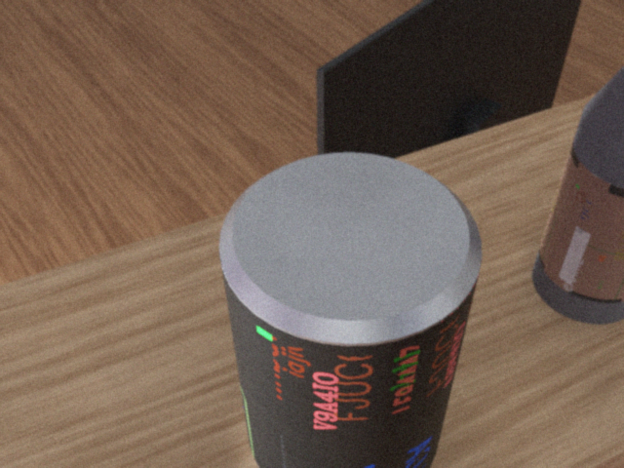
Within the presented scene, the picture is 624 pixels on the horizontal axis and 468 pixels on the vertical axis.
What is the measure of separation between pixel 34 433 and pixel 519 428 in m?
0.189

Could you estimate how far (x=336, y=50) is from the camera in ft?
4.840

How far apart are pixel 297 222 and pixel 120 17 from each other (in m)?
1.537

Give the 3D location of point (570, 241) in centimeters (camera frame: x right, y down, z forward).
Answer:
(10.6, 0.3, 28.5)

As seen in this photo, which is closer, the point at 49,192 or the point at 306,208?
the point at 306,208

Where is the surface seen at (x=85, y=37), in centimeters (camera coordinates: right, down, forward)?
(-49.5, -42.9, 152.6)

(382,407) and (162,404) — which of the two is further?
(162,404)

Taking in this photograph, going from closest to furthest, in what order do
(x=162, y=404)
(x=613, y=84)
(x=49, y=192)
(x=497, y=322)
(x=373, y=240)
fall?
(x=373, y=240) < (x=613, y=84) < (x=162, y=404) < (x=497, y=322) < (x=49, y=192)

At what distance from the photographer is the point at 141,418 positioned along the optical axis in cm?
27.7

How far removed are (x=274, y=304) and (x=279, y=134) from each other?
3.661ft

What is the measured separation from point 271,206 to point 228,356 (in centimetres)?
11.6

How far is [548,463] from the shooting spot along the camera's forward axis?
26.2 centimetres

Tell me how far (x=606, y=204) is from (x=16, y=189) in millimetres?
1099

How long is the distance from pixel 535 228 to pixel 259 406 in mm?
193

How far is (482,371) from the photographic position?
0.290 metres

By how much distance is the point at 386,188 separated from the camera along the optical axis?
8.13 inches

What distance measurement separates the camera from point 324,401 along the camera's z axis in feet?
0.632

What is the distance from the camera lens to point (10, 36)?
60.34 inches

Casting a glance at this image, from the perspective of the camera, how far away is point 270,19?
5.149 ft

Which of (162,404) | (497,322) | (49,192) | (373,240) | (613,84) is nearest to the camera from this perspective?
(373,240)

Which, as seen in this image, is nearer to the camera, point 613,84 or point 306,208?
point 306,208

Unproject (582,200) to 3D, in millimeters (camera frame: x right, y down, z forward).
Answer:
(105, -13, 270)

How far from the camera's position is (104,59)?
1.460m
